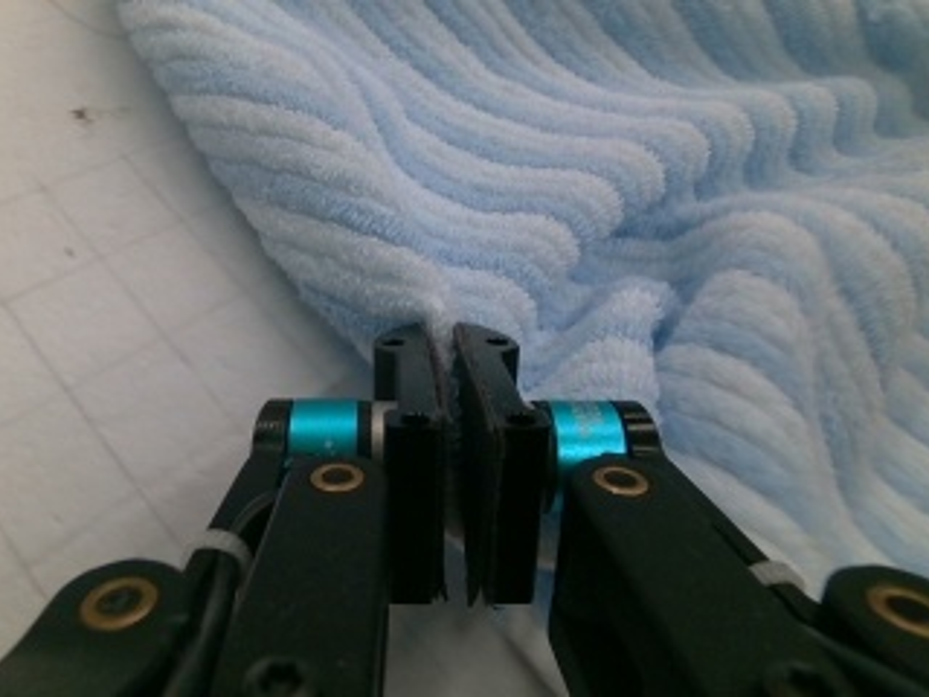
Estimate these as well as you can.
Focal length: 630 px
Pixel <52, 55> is 0 mm above the tabletop.
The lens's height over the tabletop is 108 mm.
